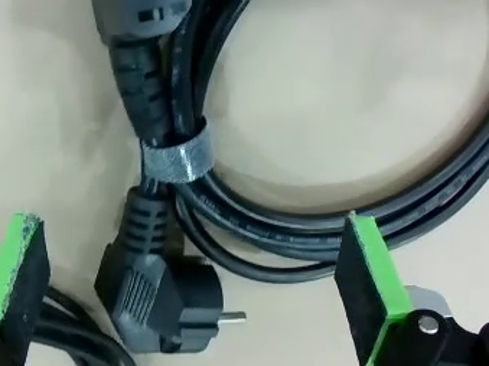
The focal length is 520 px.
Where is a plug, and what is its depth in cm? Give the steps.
Position in the image: (160, 298)
Opposite edges: (106, 310), (185, 256)
Apparent size = √((185 - 106)² + (310 - 256)²) = 96 px
Actual size ≈ 3.2 cm
Depth = focal length · actual size / apparent size = 520 · 3.2 / 96 = 17.3 cm
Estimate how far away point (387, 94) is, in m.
0.172
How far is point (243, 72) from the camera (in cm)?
16.0
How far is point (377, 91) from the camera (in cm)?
17.1
